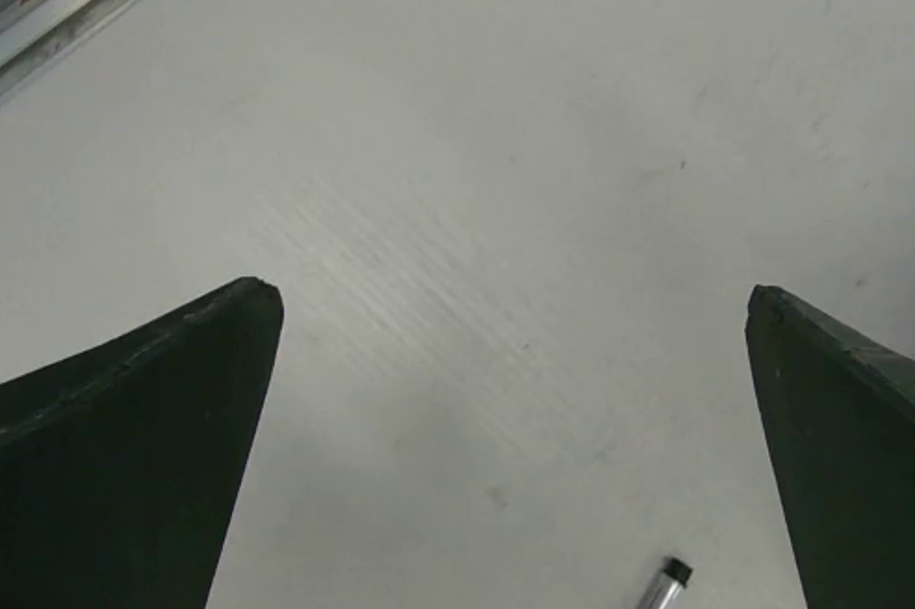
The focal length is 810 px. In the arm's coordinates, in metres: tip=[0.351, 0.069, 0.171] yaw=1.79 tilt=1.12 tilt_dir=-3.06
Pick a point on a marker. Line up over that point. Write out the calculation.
Marker: at (669, 583)
Where the gripper would land: (411, 343)
Gap right in the picture: about 0.103 m
Gap up in the picture: about -0.091 m
Picture right, in the arm's axes = (cos(yaw), sin(yaw)) = (cos(1.79), sin(1.79)) = (-0.217, 0.976)
Picture up, in the arm's axes = (-sin(yaw), cos(yaw)) = (-0.976, -0.217)
Move = gap right * picture right + gap up * picture up = 0.103 * (-0.217, 0.976) + (-0.091) * (-0.976, -0.217) = (0.066, 0.120) m
Target = tip + move = (0.351, 0.069) + (0.066, 0.120) = (0.417, 0.189) m
Distance to move = sqrt(0.066^2 + 0.120^2) = 0.137 m
Lined up already (within 0.02 m)? 0.137 >= 0.02, so no
